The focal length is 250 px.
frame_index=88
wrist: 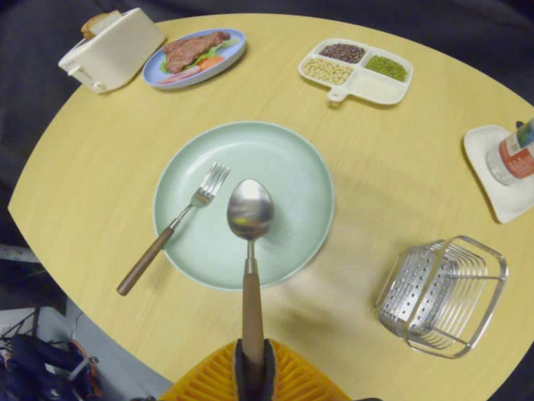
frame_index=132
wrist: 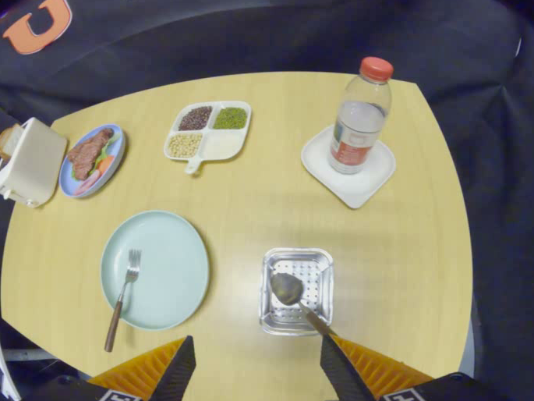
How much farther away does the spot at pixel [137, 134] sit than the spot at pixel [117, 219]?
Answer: About 9.9 cm
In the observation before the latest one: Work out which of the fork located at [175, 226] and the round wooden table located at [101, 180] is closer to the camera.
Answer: The fork
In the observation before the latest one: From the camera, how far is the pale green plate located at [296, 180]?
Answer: About 28.0 cm
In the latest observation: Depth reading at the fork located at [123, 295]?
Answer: About 33.8 cm
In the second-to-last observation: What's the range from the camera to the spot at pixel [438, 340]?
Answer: About 19.2 cm
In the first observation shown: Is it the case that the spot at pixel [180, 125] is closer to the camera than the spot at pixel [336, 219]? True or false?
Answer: False
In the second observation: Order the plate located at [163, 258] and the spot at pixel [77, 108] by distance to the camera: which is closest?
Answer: The plate located at [163, 258]
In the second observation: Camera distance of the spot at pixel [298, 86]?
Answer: About 52.1 cm
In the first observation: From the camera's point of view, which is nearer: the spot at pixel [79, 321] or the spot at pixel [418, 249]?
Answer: The spot at pixel [418, 249]
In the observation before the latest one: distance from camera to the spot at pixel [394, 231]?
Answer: About 24.9 cm
